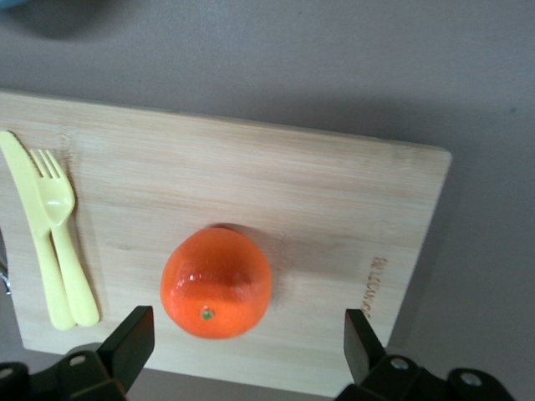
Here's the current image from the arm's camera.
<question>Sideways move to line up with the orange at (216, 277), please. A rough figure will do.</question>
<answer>I'd say 2 centimeters to the left.</answer>
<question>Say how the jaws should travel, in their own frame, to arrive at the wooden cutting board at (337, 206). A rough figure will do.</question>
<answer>It's 6 centimeters to the right, 5 centimeters up and 7 centimeters forward in the gripper's frame.</answer>
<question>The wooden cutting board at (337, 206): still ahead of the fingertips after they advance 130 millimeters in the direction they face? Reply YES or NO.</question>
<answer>NO</answer>
